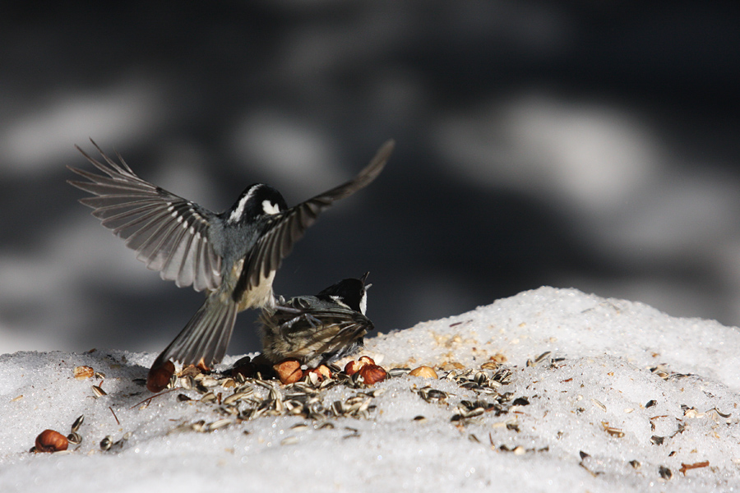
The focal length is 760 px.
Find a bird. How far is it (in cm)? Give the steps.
Pixel: (208, 242)
Endpoints: (80, 200), (366, 186)
Size in the image = √((366 - 80)² + (200 - 186)²) = 286 px
Real size ≈ 9.5 cm
Distance = focal length · real size / size in the image = 760 · 9.5 / 286 = 25.2 cm
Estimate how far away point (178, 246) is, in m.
0.257
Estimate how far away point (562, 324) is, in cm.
32.7
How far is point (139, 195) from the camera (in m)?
0.259
